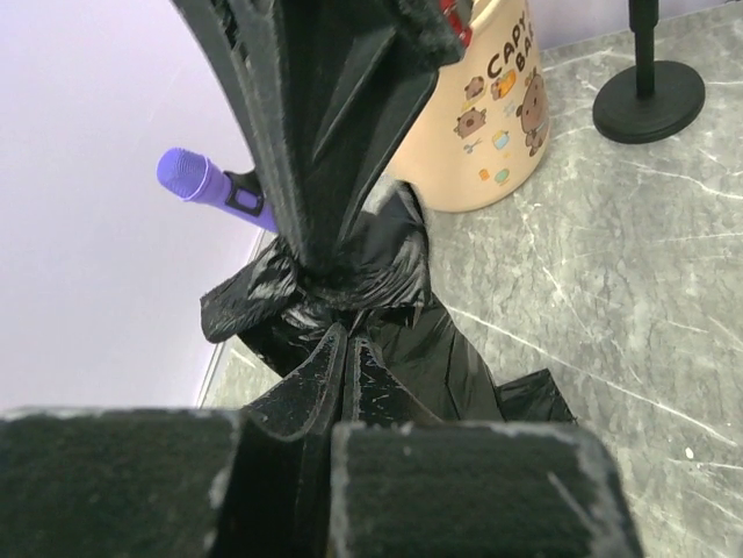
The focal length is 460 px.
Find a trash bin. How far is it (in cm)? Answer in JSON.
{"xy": [478, 138], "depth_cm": 45.6}
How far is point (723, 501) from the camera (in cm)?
34.3
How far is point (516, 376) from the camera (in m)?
0.462
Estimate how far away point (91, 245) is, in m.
0.554
